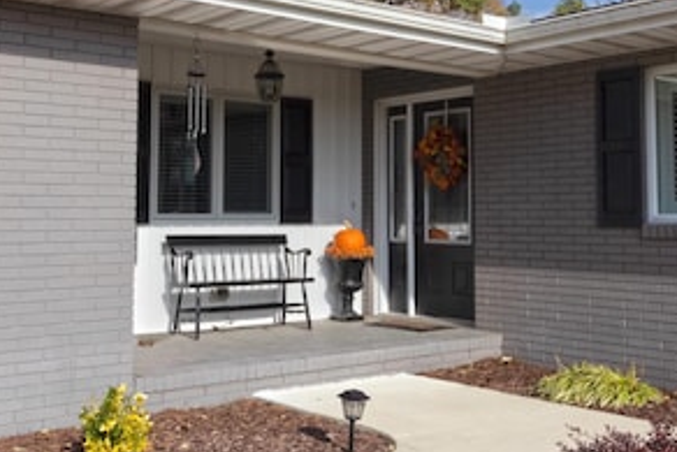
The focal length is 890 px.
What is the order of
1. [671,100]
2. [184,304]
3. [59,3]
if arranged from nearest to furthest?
[59,3] → [671,100] → [184,304]

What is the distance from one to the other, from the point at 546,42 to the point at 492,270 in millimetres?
2222

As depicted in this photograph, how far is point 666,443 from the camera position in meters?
2.50

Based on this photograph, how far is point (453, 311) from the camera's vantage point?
29.2 feet

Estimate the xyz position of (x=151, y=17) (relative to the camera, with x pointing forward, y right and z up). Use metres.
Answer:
(5.99, -1.27, 1.42)

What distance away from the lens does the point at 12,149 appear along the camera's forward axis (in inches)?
217

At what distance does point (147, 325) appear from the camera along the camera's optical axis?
8.05 m

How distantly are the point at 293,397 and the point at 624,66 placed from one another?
3664mm

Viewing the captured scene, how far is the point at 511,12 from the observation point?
2889 centimetres

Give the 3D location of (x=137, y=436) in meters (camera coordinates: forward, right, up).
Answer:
(4.93, -1.09, -1.14)

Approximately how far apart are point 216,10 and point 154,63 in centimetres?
232

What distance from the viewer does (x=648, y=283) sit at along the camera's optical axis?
6973 millimetres

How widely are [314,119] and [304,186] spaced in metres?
0.70

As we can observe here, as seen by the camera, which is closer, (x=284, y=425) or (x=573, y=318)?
(x=284, y=425)

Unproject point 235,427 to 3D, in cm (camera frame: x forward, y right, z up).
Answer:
(578, -65, -128)

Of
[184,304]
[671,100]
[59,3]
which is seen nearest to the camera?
[59,3]

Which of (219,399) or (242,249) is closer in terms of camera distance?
(219,399)

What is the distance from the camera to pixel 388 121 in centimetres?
942

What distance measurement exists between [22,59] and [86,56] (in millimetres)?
424

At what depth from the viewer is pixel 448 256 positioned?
8.92 meters

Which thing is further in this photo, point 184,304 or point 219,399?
point 184,304

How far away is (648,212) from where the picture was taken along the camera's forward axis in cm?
697

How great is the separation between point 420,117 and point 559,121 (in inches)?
74.7
